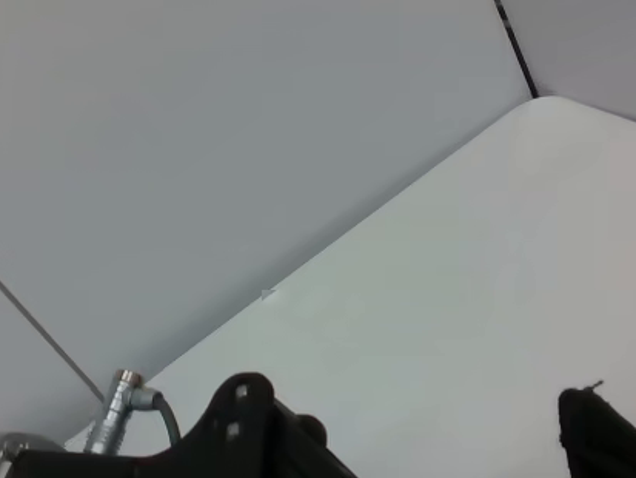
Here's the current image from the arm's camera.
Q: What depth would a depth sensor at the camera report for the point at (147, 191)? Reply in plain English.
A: 65.2 centimetres, roughly.
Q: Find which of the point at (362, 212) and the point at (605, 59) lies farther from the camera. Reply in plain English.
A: The farther one is the point at (362, 212).
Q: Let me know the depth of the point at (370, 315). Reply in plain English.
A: 61.4 centimetres from the camera.
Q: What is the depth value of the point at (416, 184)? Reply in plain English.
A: 70.9 centimetres or so.
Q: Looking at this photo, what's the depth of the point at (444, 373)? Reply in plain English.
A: I'd say 54.1 centimetres.
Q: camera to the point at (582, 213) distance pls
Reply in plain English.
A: It's roughly 59.5 centimetres from the lens.
